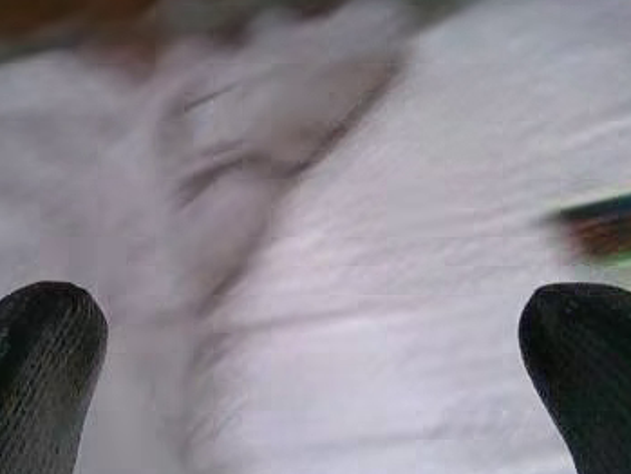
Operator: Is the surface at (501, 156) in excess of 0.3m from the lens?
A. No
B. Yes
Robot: B. Yes
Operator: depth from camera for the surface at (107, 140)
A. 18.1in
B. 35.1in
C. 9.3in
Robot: B. 35.1in
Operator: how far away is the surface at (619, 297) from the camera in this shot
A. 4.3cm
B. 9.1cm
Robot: B. 9.1cm
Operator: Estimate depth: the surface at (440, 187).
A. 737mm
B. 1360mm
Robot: A. 737mm
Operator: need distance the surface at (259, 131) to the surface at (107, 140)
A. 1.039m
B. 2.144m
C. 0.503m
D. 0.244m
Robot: D. 0.244m
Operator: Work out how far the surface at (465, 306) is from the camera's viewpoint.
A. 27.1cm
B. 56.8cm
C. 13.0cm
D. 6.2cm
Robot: B. 56.8cm
